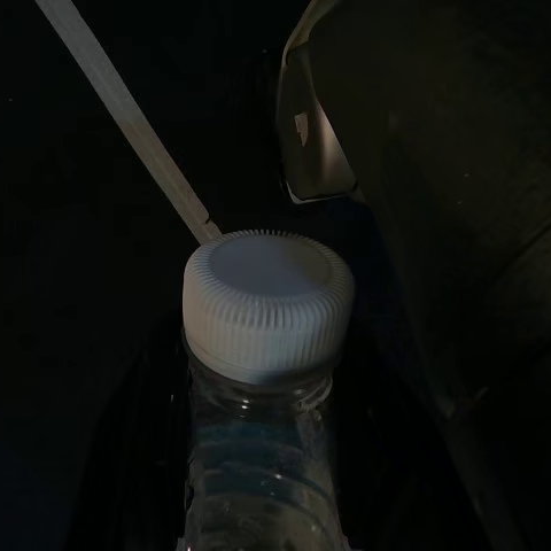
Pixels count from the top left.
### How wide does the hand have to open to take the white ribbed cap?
0.026 metres

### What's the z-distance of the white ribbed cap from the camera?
0.070 metres

